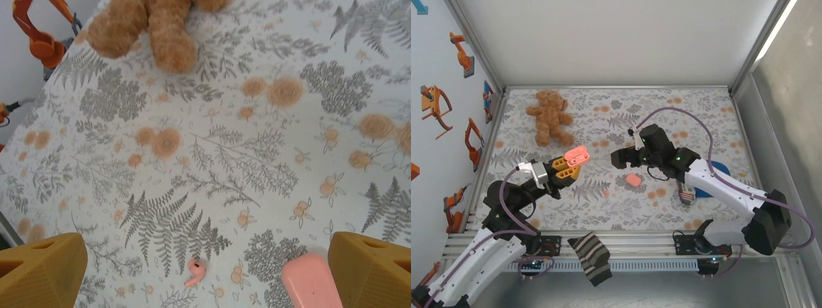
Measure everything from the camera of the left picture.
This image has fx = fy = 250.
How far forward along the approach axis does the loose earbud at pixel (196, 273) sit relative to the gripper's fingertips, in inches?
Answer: 4.7
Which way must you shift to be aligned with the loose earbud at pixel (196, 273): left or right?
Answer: left
